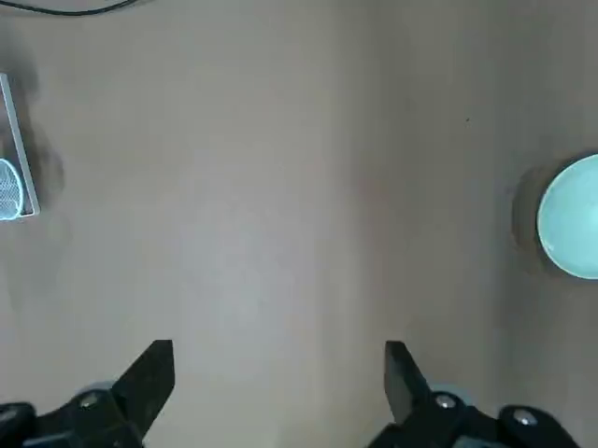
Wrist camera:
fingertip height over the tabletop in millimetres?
The tips are 445 mm up.
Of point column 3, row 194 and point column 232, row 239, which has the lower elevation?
It's point column 232, row 239.
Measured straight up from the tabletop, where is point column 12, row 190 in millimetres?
Its height is 68 mm.
